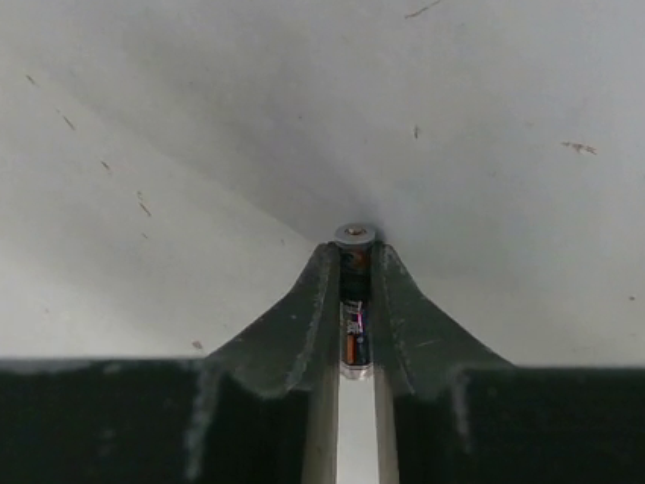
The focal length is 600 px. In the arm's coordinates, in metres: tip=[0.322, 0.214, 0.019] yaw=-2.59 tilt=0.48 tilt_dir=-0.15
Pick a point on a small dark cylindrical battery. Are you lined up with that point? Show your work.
Small dark cylindrical battery: pixel (354, 238)
Where the gripper would land: (358, 260)
Offset right in the image ≈ 0.000 m
Offset up in the image ≈ 0.008 m
Image right, in the arm's axes = (cos(yaw), sin(yaw)) = (cos(-2.59), sin(-2.59)) = (-0.852, -0.524)
Image up, in the arm's axes = (-sin(yaw), cos(yaw)) = (0.524, -0.852)
Move = offset right * image right + offset up * image up = 0.000 * (-0.852, -0.524) + 0.008 * (0.524, -0.852) = (0.004, -0.007) m
Target = tip + move = (0.322, 0.214) + (0.004, -0.007) = (0.326, 0.207) m
Length of the move = sqrt(0.004^2 + (-0.007)^2) = 0.008 m
Lined up (within 0.02 m)? 0.008 < 0.02, so yes
